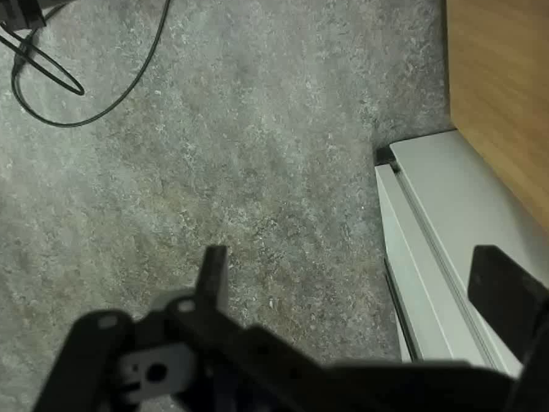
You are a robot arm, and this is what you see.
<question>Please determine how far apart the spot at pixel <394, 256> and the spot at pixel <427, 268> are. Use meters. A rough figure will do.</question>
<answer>0.32 m.</answer>
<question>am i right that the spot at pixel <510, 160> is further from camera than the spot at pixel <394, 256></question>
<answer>No.</answer>
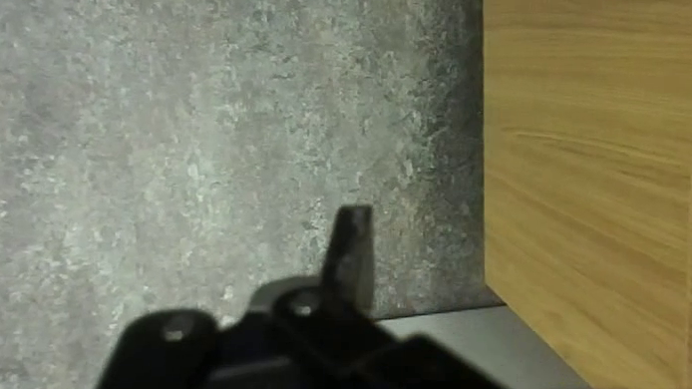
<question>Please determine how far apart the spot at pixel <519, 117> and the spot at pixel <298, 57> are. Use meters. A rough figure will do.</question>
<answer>0.31 m.</answer>
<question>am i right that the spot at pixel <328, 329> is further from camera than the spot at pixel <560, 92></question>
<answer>No.</answer>
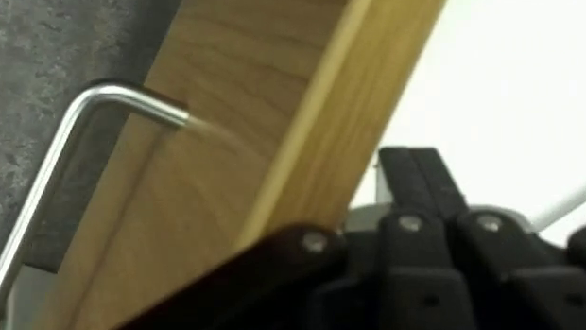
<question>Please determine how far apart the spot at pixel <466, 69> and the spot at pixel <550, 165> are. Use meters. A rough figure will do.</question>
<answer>0.06 m.</answer>
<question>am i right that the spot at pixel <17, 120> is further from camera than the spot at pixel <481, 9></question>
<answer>Yes.</answer>
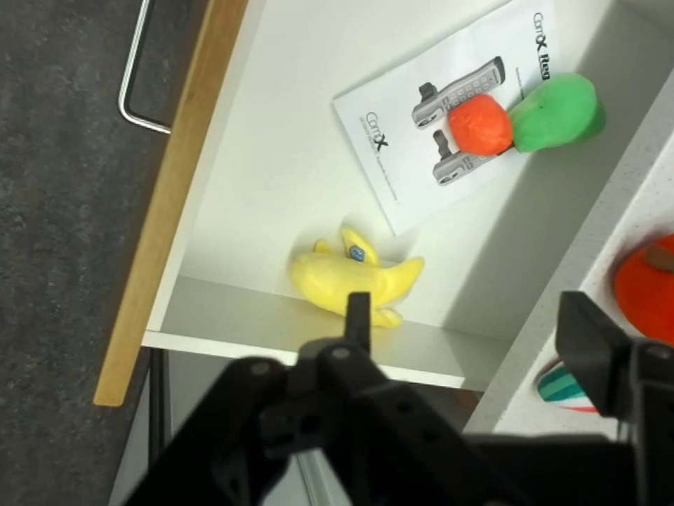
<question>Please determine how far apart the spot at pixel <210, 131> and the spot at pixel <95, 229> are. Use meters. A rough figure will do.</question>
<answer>0.95 m.</answer>
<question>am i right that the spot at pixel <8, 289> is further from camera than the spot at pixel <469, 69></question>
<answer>Yes.</answer>
